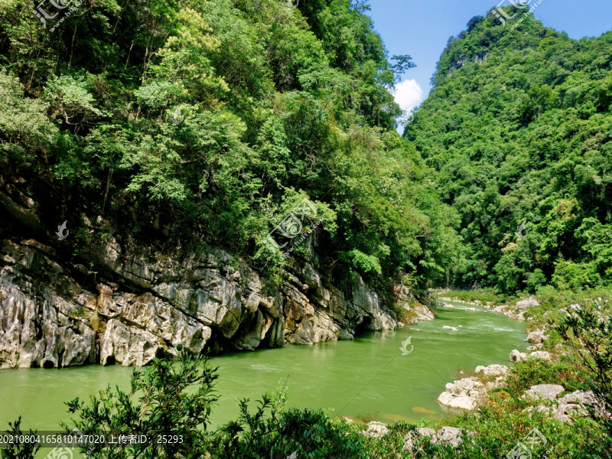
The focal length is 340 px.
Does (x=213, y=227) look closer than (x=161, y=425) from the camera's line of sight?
No

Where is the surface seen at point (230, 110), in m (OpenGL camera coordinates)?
(-2.82, 4.43, -12.47)

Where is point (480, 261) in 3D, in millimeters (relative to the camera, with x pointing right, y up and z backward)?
(25624, -4678, -50999)

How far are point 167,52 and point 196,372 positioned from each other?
35.4 feet

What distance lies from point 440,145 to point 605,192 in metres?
42.0

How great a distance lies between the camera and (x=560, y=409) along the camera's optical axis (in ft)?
20.6

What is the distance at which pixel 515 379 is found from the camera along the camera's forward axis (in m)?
9.21

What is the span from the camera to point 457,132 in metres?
70.3

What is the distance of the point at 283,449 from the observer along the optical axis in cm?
281

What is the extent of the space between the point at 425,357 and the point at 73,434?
42.7 feet

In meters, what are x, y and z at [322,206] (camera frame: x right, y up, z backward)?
(0.65, 0.93, -13.89)

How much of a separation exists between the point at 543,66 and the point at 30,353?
9353cm

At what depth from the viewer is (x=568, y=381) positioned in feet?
26.2

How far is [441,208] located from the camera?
3864 centimetres

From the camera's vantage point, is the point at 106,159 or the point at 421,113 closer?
the point at 106,159

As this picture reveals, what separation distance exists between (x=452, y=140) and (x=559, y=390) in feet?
230

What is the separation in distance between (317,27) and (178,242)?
839 inches

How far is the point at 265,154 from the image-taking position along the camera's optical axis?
14082mm

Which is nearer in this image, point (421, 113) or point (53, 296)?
point (53, 296)

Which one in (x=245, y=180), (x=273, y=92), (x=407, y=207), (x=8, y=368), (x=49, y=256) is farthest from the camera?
(x=407, y=207)

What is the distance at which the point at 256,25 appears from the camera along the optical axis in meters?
16.9

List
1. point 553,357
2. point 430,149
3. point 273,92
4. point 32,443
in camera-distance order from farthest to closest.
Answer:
point 430,149
point 273,92
point 553,357
point 32,443

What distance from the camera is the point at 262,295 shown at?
480 inches
